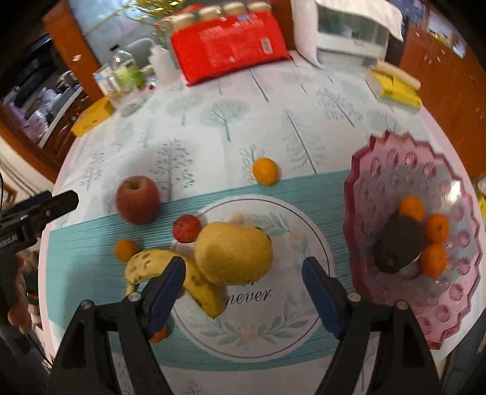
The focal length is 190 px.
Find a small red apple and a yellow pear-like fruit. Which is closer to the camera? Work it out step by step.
Small red apple: pixel (187, 228), depth ≈ 20.3 cm
Yellow pear-like fruit: pixel (233, 252), depth ≈ 14.8 cm
Comparison: 14.8 < 20.3
Closer to the camera: yellow pear-like fruit
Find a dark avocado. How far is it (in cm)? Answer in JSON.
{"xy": [398, 246], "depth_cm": 13.4}
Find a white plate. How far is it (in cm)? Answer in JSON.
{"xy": [292, 310], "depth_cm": 17.5}
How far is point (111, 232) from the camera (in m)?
0.24
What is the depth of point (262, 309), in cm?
18.1
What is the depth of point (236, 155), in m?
0.27
